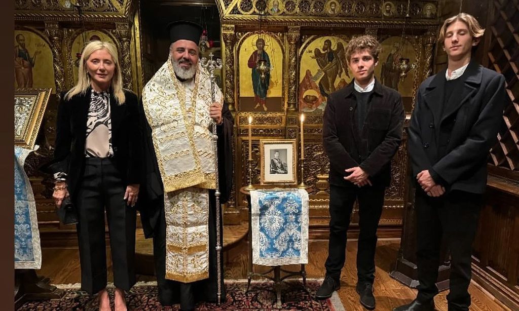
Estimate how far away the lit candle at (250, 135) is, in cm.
283.2
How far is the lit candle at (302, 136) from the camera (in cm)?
278.3
